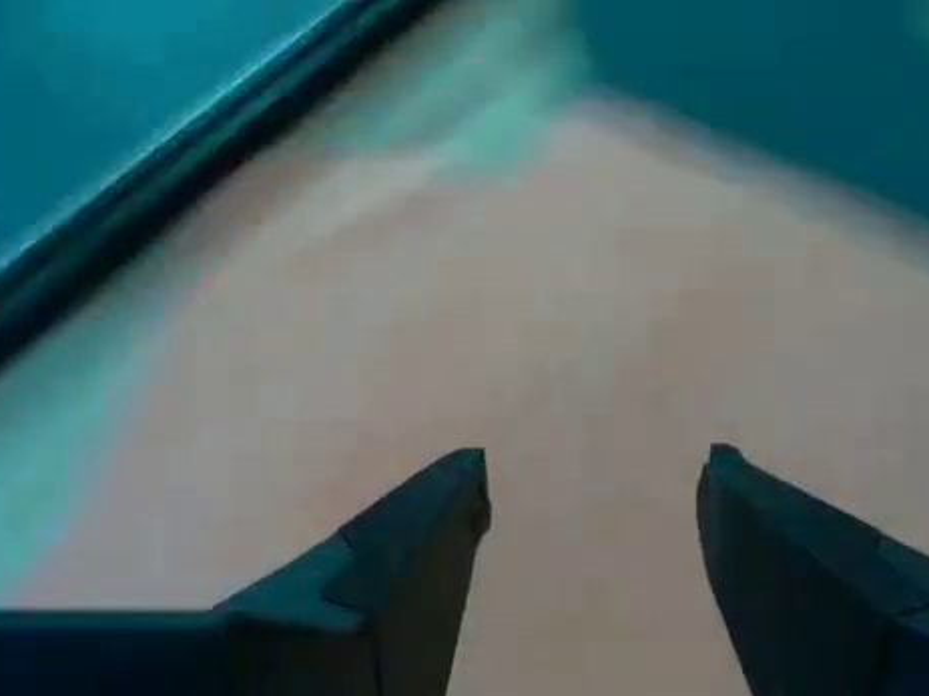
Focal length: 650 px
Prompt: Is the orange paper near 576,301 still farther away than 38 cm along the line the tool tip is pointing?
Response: No.

